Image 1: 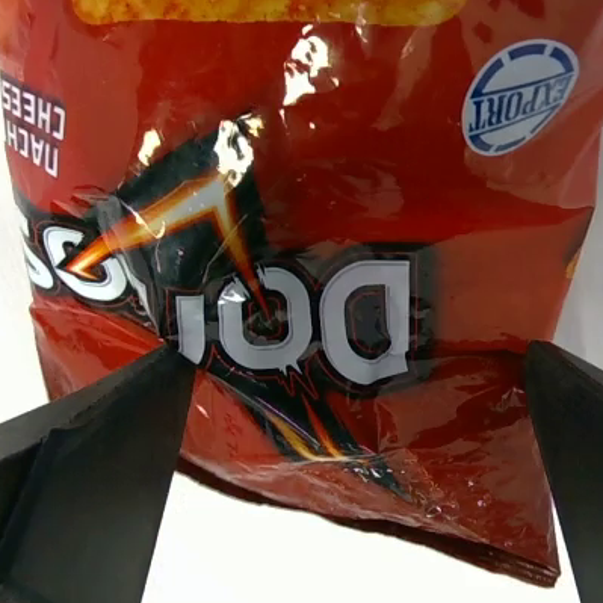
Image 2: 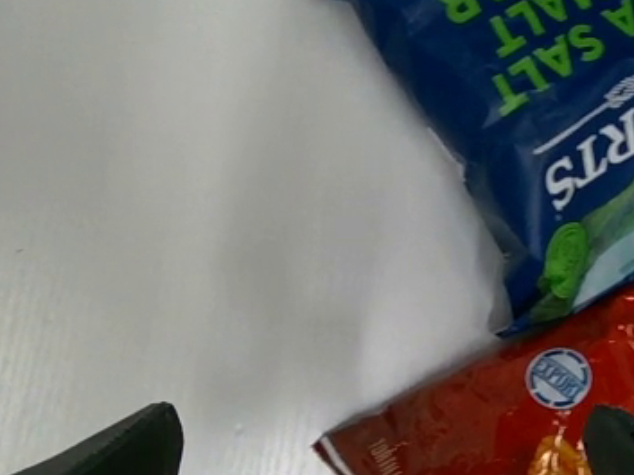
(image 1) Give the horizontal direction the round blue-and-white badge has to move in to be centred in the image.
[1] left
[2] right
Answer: 1
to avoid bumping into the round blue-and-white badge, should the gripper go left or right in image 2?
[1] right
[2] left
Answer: 2
